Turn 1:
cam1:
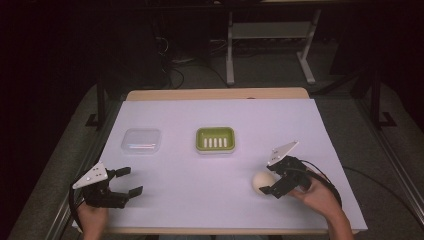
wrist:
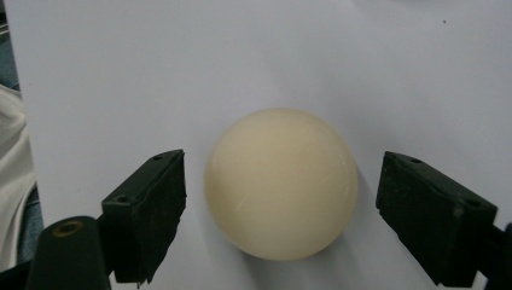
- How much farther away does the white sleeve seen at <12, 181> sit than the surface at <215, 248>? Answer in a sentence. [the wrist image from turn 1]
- Taking the surface at <215, 248> as the reference, the white sleeve seen at <12, 181> is farther away by 4.1 in.
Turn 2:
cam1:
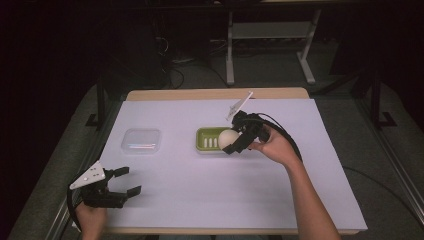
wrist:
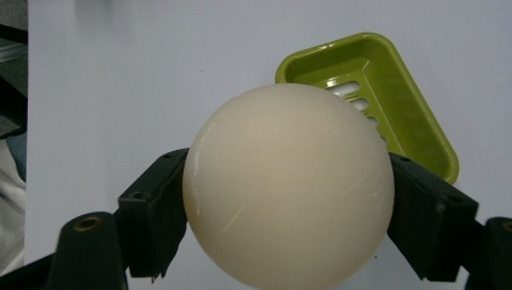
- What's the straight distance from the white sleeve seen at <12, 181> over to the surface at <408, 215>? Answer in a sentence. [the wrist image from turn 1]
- Going straight from the white sleeve seen at <12, 181> to the surface at <408, 215> covers 12.6 in.
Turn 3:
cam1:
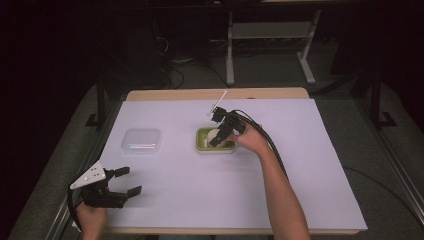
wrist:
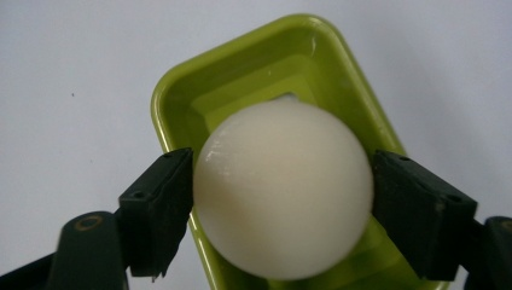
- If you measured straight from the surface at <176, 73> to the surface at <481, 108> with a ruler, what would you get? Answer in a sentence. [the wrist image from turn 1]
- The 3D distance between the surface at <176, 73> and the surface at <481, 108> comes to 7.3 in.
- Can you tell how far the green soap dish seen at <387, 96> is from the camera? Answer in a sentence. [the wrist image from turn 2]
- In camera coordinates, the green soap dish seen at <387, 96> has a depth of 8.1 in.
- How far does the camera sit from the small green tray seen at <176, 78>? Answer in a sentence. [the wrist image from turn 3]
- The small green tray seen at <176, 78> lies at roughly 4.7 in from the camera.
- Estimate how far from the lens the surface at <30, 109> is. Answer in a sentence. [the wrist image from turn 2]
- In camera coordinates, the surface at <30, 109> has a depth of 10.1 in.
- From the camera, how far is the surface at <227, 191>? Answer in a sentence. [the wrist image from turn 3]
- As far as I can tell, the surface at <227, 191> is 3.0 in from the camera.
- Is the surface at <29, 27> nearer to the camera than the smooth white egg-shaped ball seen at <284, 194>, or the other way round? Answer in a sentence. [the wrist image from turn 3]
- Between the smooth white egg-shaped ball seen at <284, 194> and the surface at <29, 27>, the one closer to the camera is the smooth white egg-shaped ball seen at <284, 194>.
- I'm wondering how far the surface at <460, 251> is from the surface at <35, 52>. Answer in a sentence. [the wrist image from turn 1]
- The estimated distance from the surface at <460, 251> to the surface at <35, 52> is 10.1 in.
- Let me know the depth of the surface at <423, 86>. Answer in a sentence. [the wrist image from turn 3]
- The surface at <423, 86> sits 5.6 in from the camera.
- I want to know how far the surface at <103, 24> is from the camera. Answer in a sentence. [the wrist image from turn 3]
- The distance from the camera to the surface at <103, 24> is 7.0 in.
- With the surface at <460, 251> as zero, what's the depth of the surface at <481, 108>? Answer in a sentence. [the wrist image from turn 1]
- The extra depth of the surface at <481, 108> over the surface at <460, 251> is 3.3 in.
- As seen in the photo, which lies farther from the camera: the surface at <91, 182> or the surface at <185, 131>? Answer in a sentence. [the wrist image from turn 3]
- Of the surface at <91, 182> and the surface at <185, 131>, the one farther from the camera is the surface at <91, 182>.
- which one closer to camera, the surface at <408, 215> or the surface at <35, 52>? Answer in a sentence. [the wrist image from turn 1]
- Measured from the camera, the closer of the surface at <408, 215> and the surface at <35, 52> is the surface at <408, 215>.
